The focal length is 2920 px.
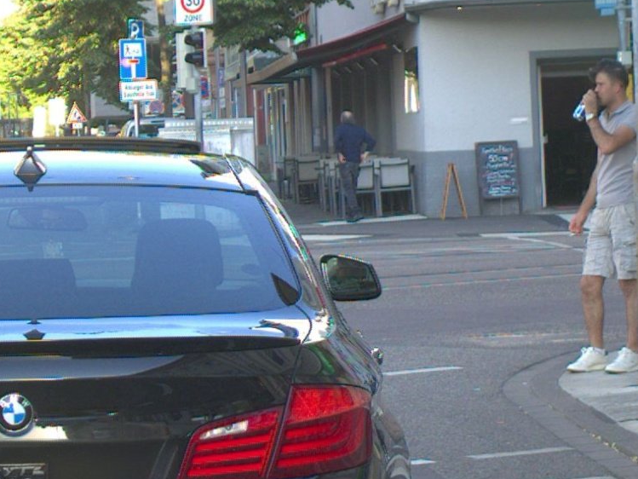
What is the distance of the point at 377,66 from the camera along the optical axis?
55556 mm

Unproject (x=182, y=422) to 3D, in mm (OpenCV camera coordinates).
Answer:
(-286, 379, 6103)

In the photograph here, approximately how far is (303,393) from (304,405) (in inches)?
1.6

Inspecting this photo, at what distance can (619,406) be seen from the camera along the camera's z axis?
14798 millimetres

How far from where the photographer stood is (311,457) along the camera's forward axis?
20.4ft

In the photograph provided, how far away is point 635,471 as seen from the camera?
40.6 feet

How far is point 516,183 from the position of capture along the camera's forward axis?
44396 millimetres

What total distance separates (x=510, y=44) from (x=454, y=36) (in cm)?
87

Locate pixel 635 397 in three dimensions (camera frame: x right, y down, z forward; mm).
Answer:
(1644, 817, 15303)

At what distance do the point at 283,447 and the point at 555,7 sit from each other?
127ft

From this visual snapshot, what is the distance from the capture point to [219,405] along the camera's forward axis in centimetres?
616

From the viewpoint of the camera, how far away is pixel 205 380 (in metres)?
6.19

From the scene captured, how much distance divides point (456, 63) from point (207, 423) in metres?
38.4

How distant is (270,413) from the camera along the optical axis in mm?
6241

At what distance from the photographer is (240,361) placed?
6.14m

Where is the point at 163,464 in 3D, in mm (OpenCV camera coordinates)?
(-330, 476, 6200)
